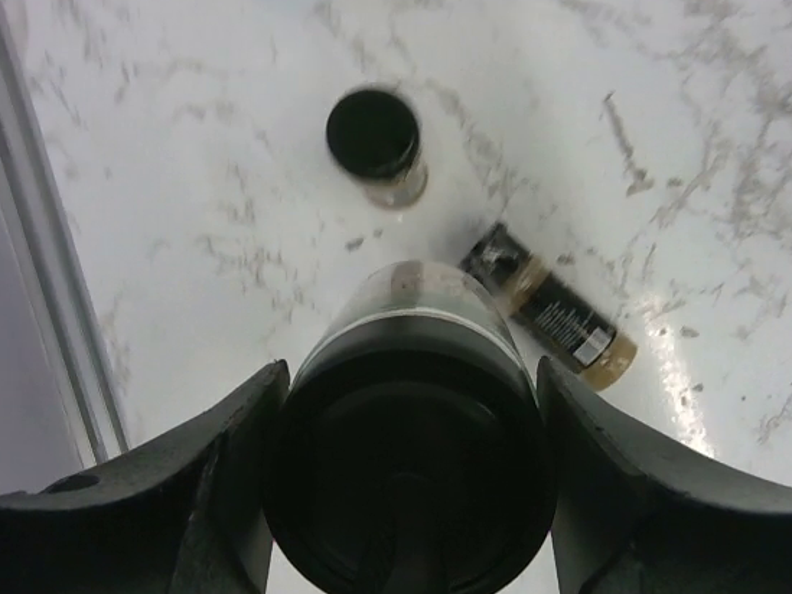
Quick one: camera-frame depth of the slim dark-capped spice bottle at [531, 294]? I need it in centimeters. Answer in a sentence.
The estimated depth of the slim dark-capped spice bottle at [531, 294] from the camera is 30.4 centimeters.

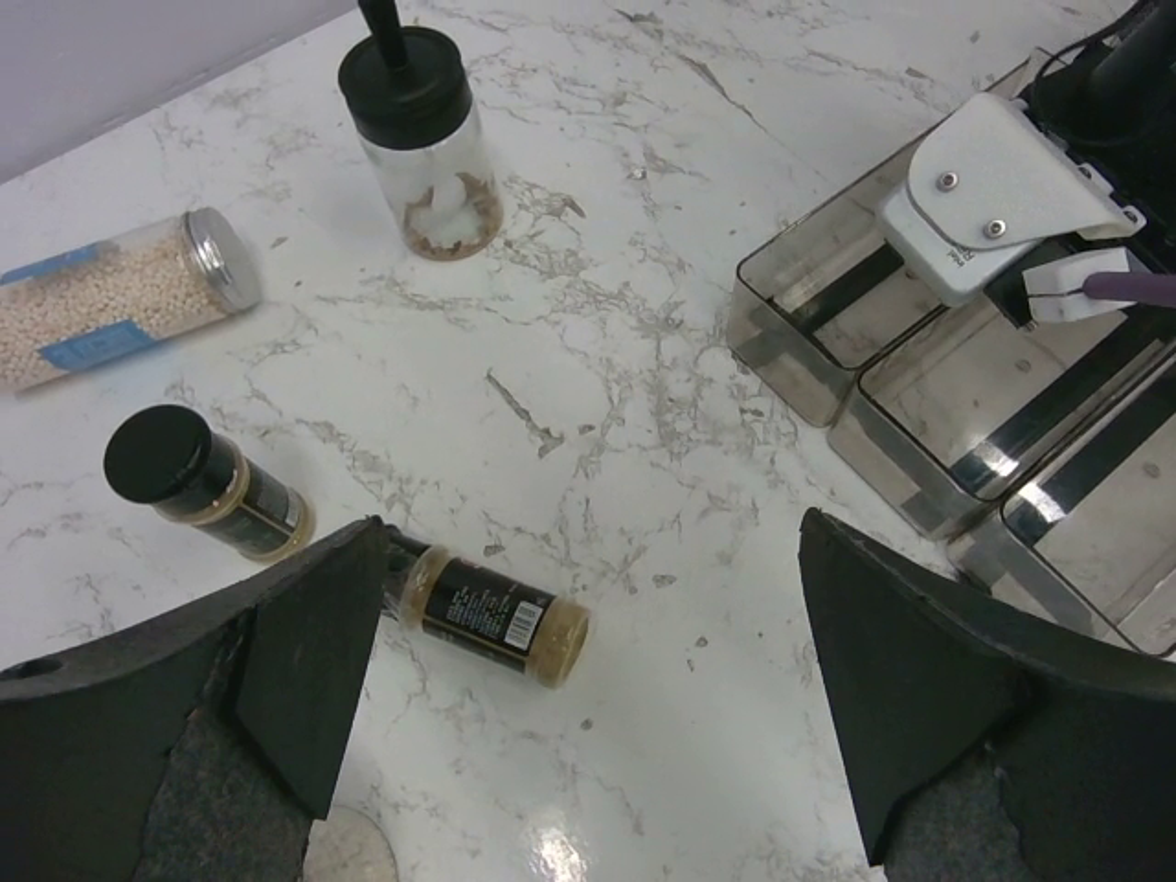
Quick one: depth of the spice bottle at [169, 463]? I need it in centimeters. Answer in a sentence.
The estimated depth of the spice bottle at [169, 463] from the camera is 27.3 centimeters.

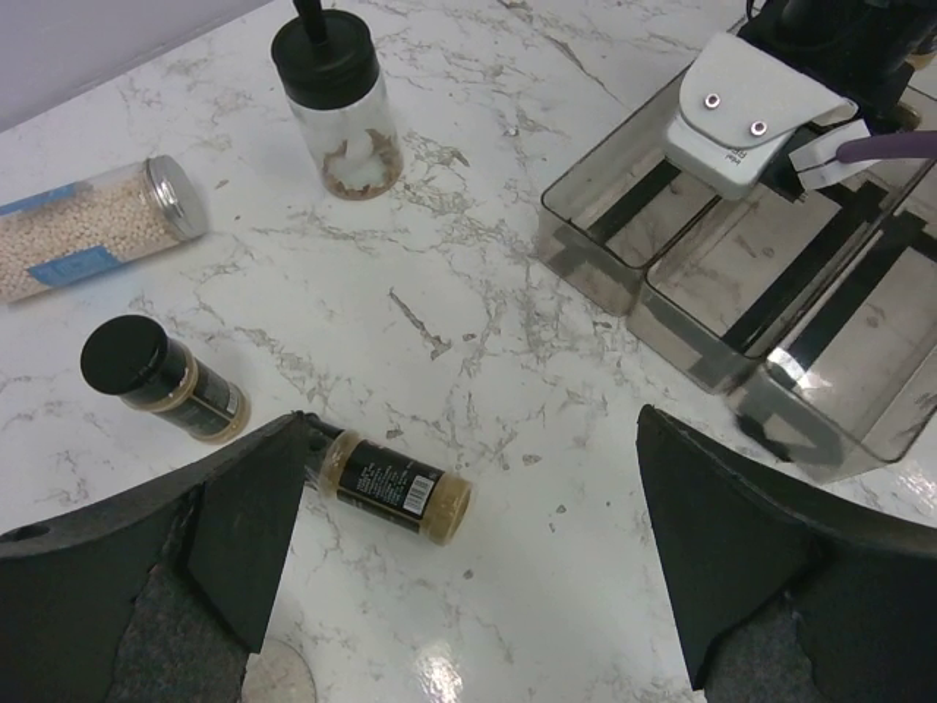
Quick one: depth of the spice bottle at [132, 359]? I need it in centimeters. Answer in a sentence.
The estimated depth of the spice bottle at [132, 359] from the camera is 27.0 centimeters.

